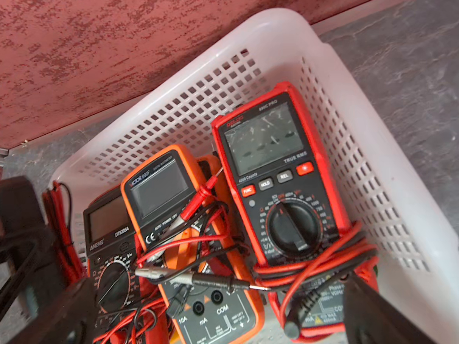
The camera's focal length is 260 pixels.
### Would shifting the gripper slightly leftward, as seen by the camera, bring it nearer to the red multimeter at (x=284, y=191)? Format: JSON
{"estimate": "no"}

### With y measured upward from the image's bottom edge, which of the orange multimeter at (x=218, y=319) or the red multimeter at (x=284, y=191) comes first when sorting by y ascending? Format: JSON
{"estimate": "the orange multimeter"}

